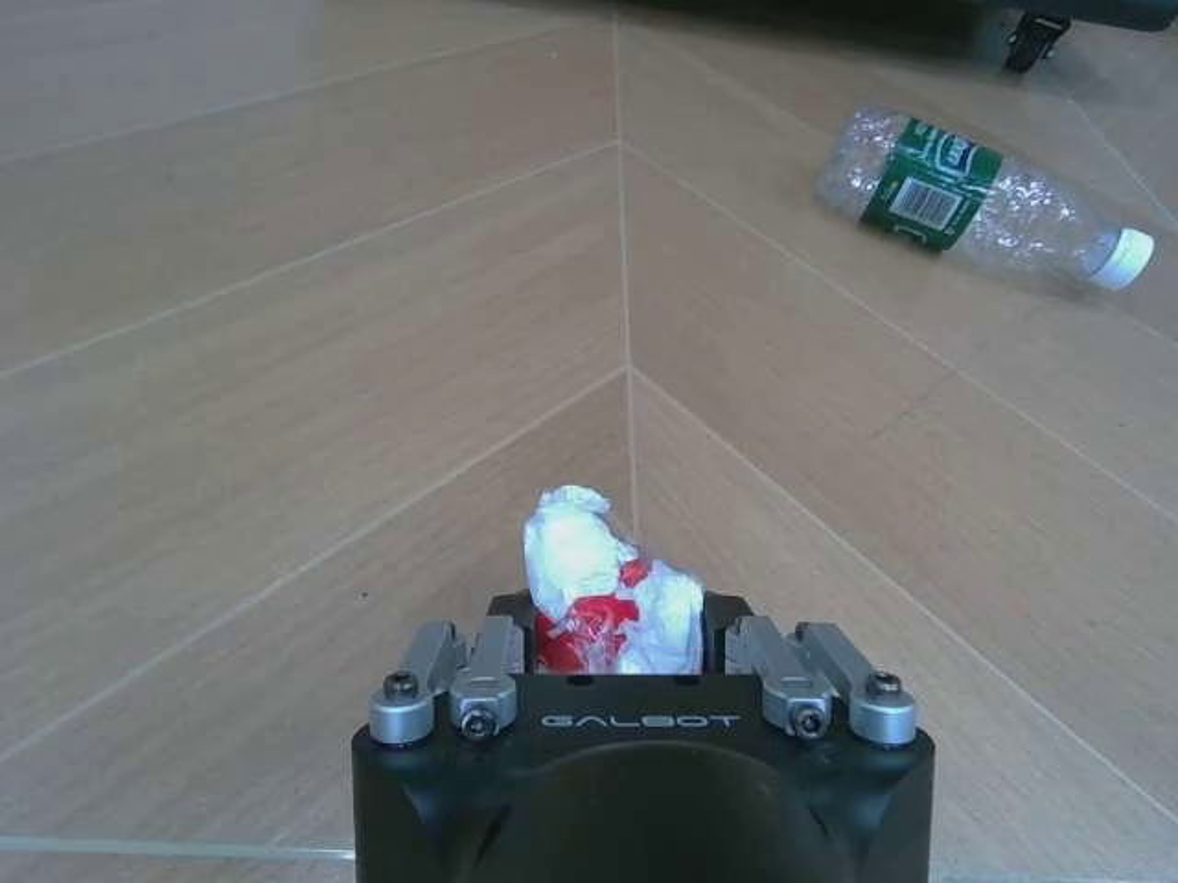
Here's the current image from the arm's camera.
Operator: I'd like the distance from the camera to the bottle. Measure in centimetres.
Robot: Approximately 39.3 centimeters
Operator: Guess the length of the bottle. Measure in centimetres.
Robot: Approximately 18.1 centimeters
